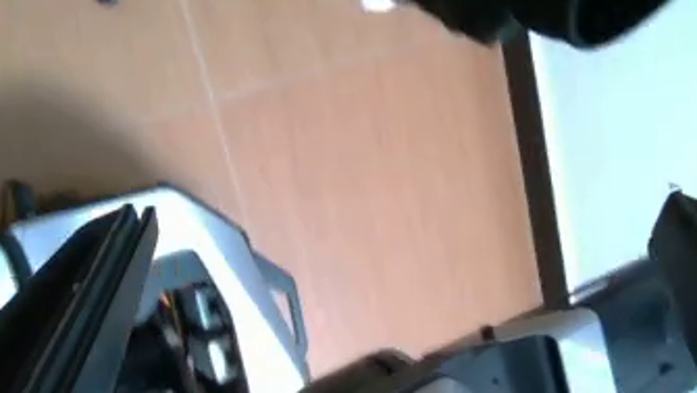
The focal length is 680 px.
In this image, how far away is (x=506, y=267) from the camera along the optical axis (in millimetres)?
1835

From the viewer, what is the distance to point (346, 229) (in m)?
1.521

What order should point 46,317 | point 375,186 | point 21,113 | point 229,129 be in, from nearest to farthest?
point 46,317
point 21,113
point 229,129
point 375,186

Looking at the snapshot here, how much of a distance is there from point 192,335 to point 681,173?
3.790ft

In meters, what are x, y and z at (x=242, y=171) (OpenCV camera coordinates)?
(-0.212, -0.048, 1.367)

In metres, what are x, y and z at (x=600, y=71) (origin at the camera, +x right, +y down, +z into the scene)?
(0.592, -0.292, 1.626)

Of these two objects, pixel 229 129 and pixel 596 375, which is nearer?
pixel 596 375

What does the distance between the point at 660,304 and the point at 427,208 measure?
44.86 inches

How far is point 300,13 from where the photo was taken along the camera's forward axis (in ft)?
4.716

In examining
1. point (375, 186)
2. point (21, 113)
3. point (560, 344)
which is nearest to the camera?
point (560, 344)

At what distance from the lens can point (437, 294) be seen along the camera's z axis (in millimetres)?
1691

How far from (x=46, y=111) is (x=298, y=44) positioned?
52.0 cm

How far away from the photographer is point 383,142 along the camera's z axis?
1579 mm

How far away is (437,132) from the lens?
5.515 feet

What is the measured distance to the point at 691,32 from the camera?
1.433m

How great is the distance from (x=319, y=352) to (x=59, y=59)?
0.779 m

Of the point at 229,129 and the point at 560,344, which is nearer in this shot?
the point at 560,344

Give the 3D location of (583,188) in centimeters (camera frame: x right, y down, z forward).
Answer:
(60.7, -2.0, 176.7)

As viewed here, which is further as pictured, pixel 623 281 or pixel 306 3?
pixel 306 3

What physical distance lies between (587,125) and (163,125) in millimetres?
1026

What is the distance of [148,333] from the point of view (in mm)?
1037

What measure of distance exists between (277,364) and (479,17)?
0.840 m

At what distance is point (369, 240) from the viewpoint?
1.558 m
